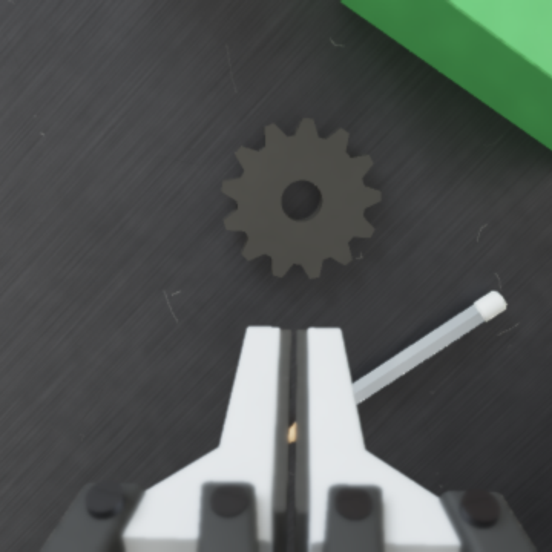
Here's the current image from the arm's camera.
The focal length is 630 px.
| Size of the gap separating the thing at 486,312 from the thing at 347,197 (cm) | 4.3 |
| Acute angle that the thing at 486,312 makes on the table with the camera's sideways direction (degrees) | 34 |
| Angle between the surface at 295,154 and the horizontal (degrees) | 0 |
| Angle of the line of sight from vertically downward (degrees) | 14 |
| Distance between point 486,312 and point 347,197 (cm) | 7.1 |
